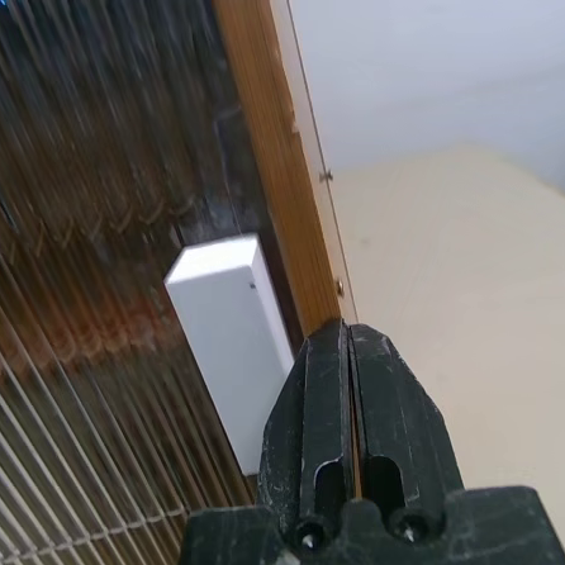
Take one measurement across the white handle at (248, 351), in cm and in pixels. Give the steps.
Actual size: about 2.0 cm
Opposite edges: (199, 367), (289, 339)
Size in the image = sqrt((289 - 199)^2 + (367 - 339)^2) = 94 px
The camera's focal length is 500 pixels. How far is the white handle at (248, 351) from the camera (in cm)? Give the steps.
Distance = focal length * actual size / size in the image = 500 * 2.0 / 94 = 10.6 cm
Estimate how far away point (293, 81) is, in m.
0.102
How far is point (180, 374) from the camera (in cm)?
12.8
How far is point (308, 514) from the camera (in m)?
0.064
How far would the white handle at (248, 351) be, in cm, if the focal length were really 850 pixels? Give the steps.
Distance = focal length * actual size / size in the image = 850 * 2.0 / 94 = 18.1 cm
